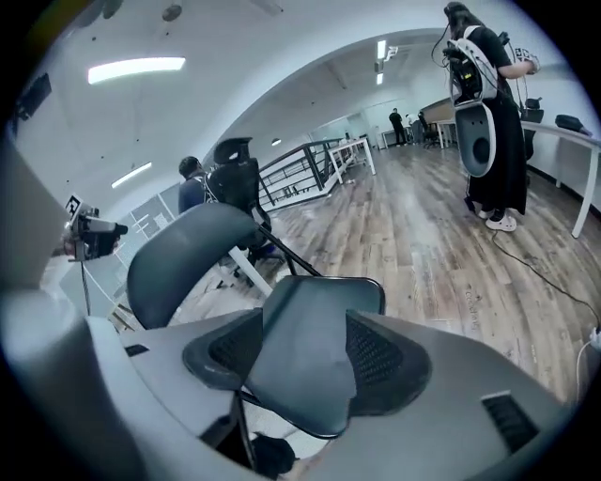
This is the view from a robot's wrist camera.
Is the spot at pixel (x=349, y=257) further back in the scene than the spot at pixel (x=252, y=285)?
No

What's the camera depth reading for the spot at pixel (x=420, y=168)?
1.85m

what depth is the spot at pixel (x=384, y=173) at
2.32m

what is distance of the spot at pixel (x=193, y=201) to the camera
0.94m

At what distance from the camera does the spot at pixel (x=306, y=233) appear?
1.65m

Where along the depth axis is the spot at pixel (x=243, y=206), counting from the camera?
1.06m

